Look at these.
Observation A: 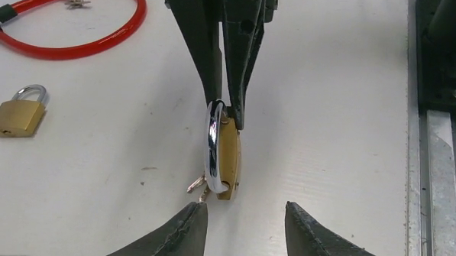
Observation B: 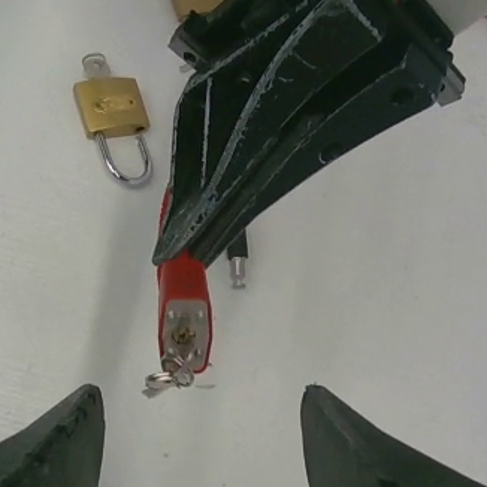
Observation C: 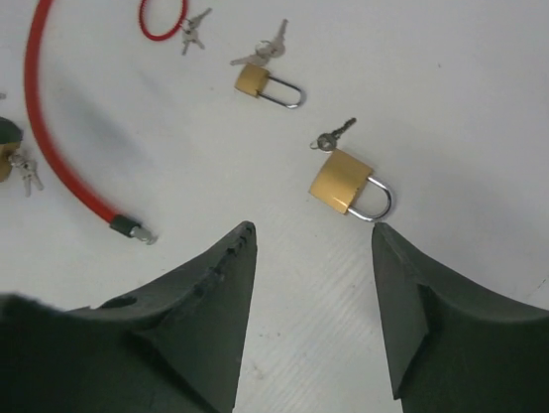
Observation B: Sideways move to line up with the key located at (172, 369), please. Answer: About 0.012 meters left.
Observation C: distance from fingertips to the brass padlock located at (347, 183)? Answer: About 0.192 meters straight-line.
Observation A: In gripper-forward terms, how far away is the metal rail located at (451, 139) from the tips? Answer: The metal rail located at (451, 139): 0.126 meters.
